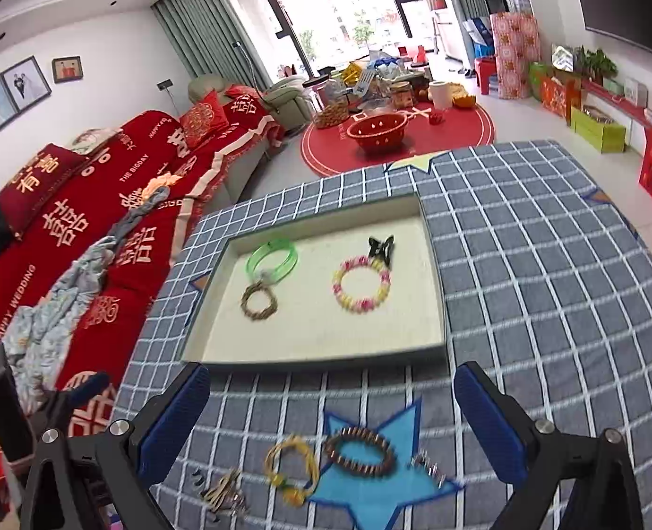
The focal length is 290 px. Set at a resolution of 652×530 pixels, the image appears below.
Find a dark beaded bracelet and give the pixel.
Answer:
(360, 451)

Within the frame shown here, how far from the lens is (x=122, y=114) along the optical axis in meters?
1.734

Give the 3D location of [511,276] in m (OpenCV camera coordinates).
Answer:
(0.188, 0.009, 0.252)

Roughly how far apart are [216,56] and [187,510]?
3.703 meters

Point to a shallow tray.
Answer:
[430,264]

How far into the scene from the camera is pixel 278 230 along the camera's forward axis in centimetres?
41.3

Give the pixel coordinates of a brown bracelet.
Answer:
[259, 302]

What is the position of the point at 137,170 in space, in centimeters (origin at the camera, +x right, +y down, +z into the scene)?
(-122.8, -63.6, 154.2)

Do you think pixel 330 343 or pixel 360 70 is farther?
pixel 360 70

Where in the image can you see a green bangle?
(273, 257)

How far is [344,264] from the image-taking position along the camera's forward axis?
344 mm

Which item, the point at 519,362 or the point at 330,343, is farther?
the point at 330,343

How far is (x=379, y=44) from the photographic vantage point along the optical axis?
3.456 metres

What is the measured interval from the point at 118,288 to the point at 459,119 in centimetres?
131.0

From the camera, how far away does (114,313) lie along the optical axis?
77.7cm

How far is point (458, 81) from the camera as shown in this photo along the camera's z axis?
2404 millimetres

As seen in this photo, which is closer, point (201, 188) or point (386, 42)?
point (201, 188)

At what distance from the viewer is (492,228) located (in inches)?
11.95

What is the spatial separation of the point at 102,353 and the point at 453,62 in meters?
4.617

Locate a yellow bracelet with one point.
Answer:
(292, 473)

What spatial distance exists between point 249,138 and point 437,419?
77.47 inches

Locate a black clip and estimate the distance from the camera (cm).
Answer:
(381,248), 32.2 cm

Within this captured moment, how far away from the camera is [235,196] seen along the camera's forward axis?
1632 mm
